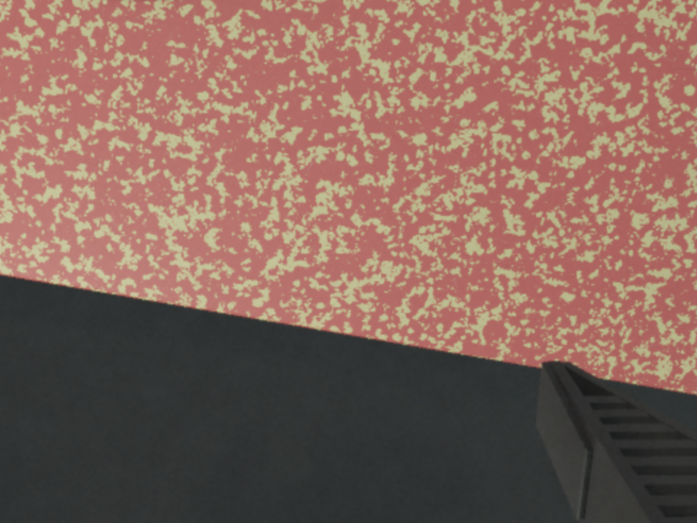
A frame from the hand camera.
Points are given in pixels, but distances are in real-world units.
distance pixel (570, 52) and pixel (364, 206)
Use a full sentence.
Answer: The direct distance between pixel (570, 52) and pixel (364, 206) works out to 11.2 cm.
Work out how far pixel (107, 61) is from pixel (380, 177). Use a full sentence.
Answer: A string stretched from pixel (107, 61) to pixel (380, 177) would measure 13.0 cm.
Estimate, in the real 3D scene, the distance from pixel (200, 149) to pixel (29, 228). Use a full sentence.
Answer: Measured point to point, pixel (200, 149) and pixel (29, 228) are 9.2 cm apart.
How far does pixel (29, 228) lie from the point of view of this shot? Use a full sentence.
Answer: Pixel (29, 228) is at a depth of 38.6 cm.
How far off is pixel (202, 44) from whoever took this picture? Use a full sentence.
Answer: Pixel (202, 44) appears at a camera distance of 35.2 cm.
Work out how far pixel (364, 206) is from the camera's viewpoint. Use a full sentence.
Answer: Looking through the camera, pixel (364, 206) is about 38.3 cm away.
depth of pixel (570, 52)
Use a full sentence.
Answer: Judging by eye, pixel (570, 52) is 35.5 cm from the camera.
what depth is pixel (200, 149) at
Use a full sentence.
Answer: The range from the camera to pixel (200, 149) is 37.1 cm.
